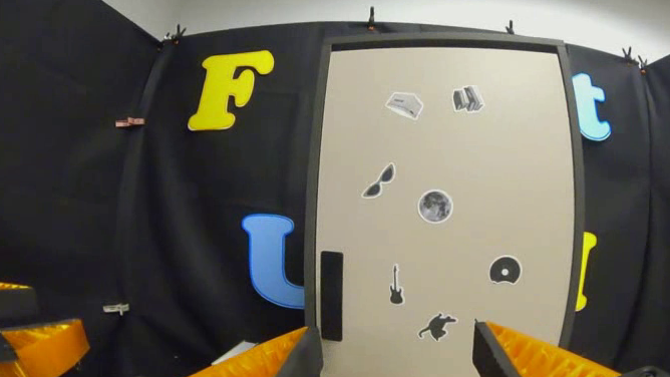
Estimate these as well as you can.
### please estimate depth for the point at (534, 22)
106.4 centimeters

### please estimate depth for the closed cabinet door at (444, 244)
39.4 centimeters

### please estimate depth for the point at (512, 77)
39.0 centimeters

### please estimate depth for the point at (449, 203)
39.9 centimeters

